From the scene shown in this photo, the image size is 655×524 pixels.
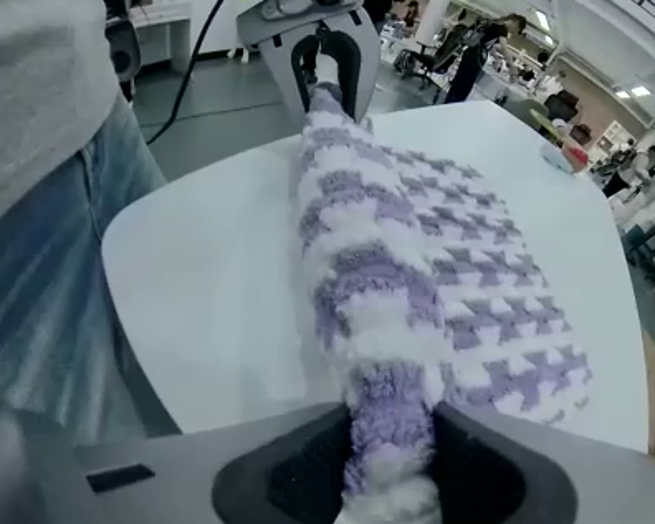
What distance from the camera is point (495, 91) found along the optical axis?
2.05 m

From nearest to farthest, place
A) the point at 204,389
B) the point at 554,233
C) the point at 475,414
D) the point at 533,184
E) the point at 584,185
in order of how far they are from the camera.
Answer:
the point at 475,414 → the point at 204,389 → the point at 554,233 → the point at 533,184 → the point at 584,185

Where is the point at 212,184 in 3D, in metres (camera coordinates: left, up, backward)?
(0.108, 0.071, -0.231)

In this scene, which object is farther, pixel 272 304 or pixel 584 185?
pixel 584 185

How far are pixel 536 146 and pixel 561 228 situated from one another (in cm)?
47.7

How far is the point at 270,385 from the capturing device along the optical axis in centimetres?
14.1

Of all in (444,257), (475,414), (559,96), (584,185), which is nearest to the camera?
(475,414)

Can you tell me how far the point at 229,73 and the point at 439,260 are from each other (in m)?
3.41

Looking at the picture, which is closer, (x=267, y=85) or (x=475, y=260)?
(x=475, y=260)

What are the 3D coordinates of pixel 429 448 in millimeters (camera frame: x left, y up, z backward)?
(-37, -77, -80)

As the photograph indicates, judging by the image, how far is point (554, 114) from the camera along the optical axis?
7.570 ft

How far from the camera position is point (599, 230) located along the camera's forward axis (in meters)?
0.35

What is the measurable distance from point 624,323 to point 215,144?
2152 mm

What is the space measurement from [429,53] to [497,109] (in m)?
3.80

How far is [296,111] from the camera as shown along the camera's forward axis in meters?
0.21

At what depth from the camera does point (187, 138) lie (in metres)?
1.73

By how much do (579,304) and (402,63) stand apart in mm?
4929

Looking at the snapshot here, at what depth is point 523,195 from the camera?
322 millimetres

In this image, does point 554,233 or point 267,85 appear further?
point 267,85

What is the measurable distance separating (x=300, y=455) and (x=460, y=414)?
6.1 cm

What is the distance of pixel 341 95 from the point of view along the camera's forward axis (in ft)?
0.75

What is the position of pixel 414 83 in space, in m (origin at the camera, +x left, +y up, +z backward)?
(-1.257, 3.005, -3.509)

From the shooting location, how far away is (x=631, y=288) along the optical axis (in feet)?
0.83
